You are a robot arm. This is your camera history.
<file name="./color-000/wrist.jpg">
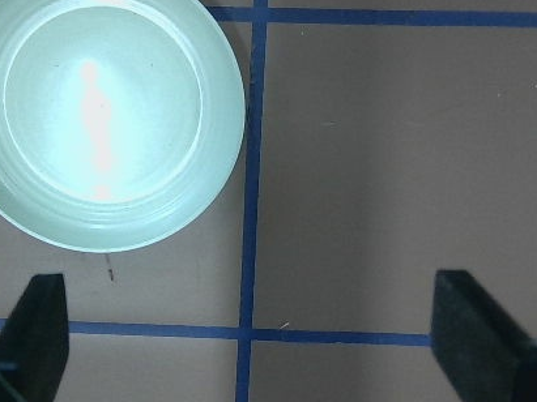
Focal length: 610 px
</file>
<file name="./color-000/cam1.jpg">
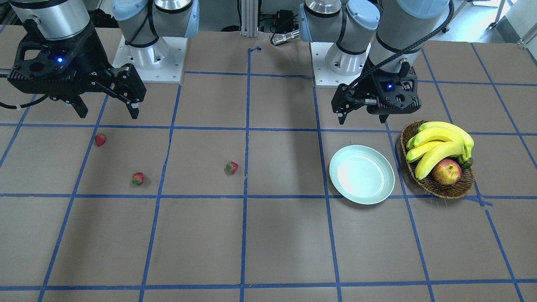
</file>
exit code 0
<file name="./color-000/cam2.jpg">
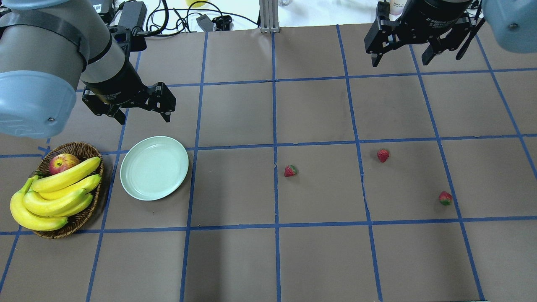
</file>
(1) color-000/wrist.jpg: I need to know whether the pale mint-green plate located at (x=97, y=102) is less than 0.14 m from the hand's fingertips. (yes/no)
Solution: no
